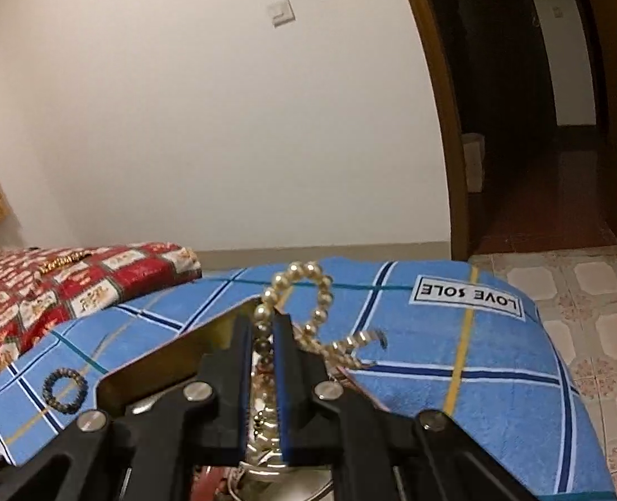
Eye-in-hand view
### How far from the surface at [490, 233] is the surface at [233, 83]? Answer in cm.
~127.1 centimeters.

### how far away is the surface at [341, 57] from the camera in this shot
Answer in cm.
~101.6 centimeters.

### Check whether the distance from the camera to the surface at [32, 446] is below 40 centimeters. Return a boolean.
True

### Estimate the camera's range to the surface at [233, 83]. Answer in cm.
~116.7 centimeters.

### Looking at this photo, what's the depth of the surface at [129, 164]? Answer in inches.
~60.0 inches.

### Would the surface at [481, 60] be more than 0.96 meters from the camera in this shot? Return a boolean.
True

